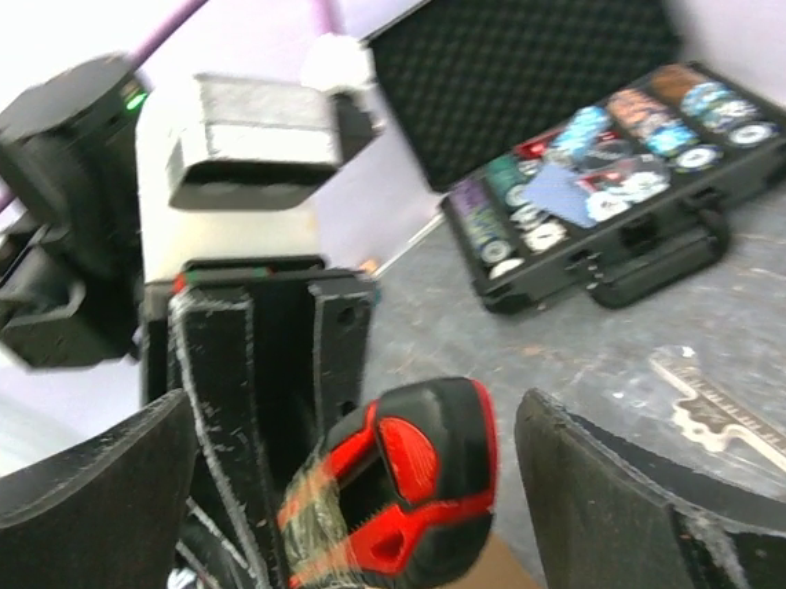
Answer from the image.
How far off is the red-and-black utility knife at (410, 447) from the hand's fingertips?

3.7 cm.

